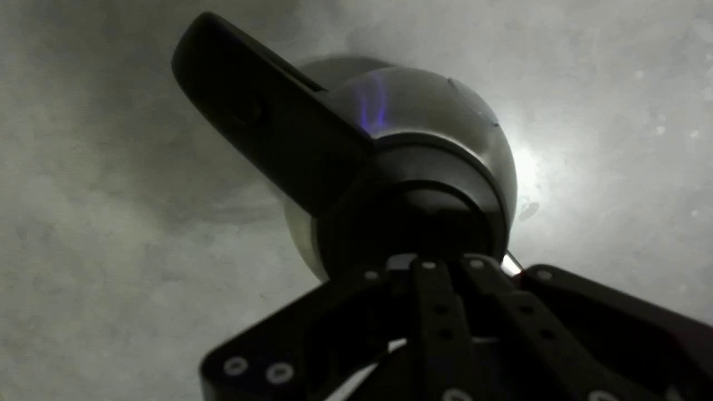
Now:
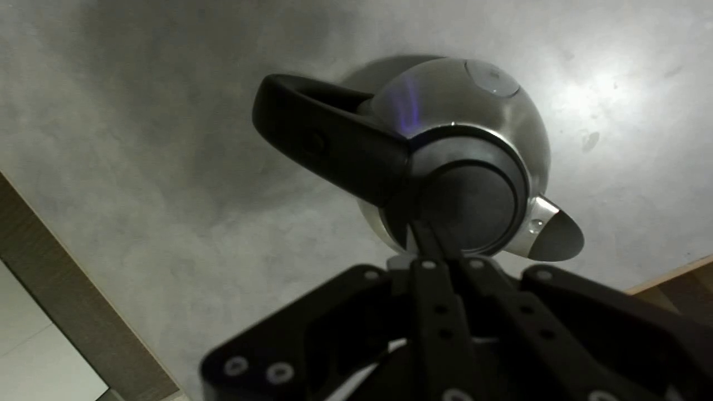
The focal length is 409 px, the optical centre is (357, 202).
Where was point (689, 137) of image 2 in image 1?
[617, 231]
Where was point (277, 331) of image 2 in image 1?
on the gripper
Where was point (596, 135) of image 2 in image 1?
[536, 205]
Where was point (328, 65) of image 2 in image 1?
[283, 48]
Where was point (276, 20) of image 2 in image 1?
out of view
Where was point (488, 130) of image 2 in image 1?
[469, 151]
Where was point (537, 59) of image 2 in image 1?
[501, 112]
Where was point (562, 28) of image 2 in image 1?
[532, 88]
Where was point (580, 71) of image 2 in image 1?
[538, 136]
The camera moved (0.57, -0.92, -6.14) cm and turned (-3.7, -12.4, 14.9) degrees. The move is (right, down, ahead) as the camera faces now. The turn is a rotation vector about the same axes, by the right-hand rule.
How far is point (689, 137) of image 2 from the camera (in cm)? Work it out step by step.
Same point in image 1: (617, 231)
Lens distortion: small
Without the rotation = (617, 231) rotated by (3.7, 12.4, -14.9) degrees = (759, 114)
Parallax in x = 759 - 689 = 70 px
Pixels from centre = 759 - 357 = 402 px
Depth = (focal length × move right - pixels from centre × move ahead) / parallax = (409 × 0.57 - 402 × (-6.14)) / 70 = (233.13 - (-2468.28)) / 70 = 2701.41 / 70 = 38.6 cm
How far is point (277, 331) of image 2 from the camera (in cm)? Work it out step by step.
Same point in image 1: it moves with the camera, so can't triangulate
Depth ≈ 9.6 cm
